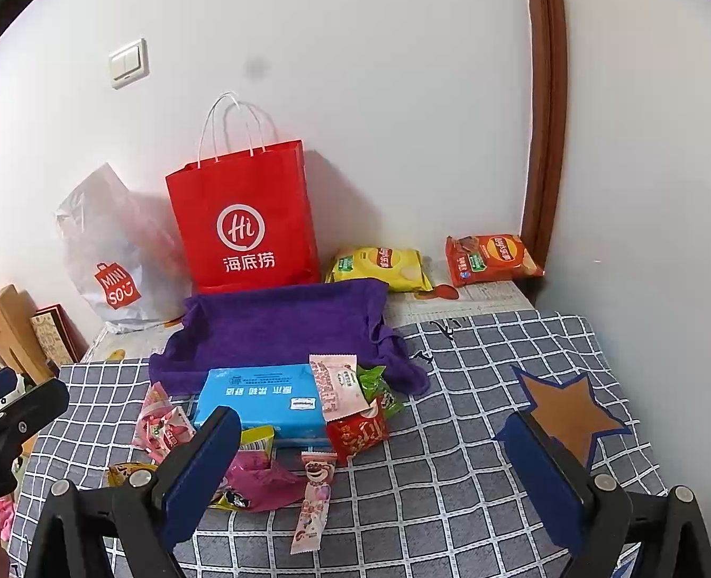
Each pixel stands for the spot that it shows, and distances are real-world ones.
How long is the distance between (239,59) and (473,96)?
1.402 feet

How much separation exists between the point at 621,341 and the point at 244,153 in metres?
0.732

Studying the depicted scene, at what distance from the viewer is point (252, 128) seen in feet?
1.707

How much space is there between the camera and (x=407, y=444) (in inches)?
12.94

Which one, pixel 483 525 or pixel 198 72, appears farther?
pixel 198 72

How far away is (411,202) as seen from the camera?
2.057ft

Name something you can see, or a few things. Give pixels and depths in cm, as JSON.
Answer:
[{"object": "checked cloth", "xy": [445, 494], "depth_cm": 26.8}]

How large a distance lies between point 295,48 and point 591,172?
0.556m

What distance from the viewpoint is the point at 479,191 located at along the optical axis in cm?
61.9

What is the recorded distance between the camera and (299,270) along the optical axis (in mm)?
558

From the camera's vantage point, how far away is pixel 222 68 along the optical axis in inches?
17.56

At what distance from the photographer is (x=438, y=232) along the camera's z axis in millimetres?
664

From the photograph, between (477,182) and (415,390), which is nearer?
(415,390)

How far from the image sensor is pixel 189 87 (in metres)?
0.454

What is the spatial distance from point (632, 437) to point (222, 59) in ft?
2.813

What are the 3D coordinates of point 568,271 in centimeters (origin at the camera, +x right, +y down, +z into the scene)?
(42.9, -4.5, 55.9)

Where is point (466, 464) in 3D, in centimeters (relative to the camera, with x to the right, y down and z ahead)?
(11.6, 18.4, 29.3)

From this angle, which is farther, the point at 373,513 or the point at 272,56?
the point at 272,56
